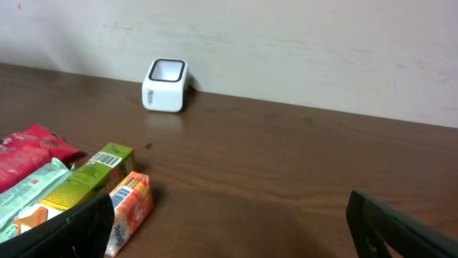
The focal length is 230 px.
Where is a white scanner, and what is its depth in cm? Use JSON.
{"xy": [164, 86], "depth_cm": 48.5}
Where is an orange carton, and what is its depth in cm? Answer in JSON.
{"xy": [131, 196], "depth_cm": 23.9}
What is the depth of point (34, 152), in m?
0.315
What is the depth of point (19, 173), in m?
0.286
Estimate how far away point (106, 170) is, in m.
0.260
